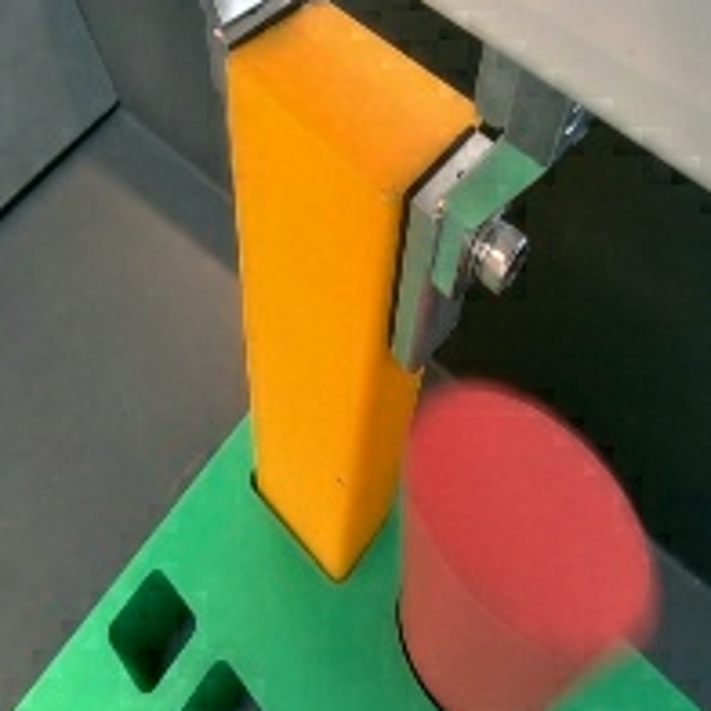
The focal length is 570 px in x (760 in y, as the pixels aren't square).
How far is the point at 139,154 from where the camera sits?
39.2 cm

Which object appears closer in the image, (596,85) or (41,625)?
(596,85)

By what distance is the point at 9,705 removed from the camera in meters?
0.245

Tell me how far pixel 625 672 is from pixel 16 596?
0.879ft

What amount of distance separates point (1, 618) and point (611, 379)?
0.295 m

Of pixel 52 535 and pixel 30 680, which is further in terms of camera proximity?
pixel 52 535

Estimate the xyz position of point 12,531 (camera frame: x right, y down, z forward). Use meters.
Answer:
(-0.178, 0.069, 0.280)

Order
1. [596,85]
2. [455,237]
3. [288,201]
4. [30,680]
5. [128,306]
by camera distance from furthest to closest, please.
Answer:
[128,306] → [30,680] → [288,201] → [455,237] → [596,85]

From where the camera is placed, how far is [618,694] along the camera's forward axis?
195 millimetres

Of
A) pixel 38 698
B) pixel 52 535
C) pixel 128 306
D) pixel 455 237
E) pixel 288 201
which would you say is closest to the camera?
pixel 455 237

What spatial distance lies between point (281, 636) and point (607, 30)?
18.4 centimetres

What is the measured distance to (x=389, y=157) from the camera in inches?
4.28

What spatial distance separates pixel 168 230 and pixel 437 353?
0.184 metres

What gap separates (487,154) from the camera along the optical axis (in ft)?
0.359

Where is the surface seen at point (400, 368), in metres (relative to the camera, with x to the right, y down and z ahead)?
(0.012, 0.002, 0.150)

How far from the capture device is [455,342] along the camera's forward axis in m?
0.297

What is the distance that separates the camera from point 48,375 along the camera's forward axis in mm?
319

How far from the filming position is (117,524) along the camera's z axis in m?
0.279

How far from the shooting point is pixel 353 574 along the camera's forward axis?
217 mm

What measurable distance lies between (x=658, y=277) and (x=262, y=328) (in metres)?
0.154

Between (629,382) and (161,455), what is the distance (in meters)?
0.225

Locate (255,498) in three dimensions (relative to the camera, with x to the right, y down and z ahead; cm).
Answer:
(-4.2, 4.5, 23.2)

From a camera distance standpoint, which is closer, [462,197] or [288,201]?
[462,197]
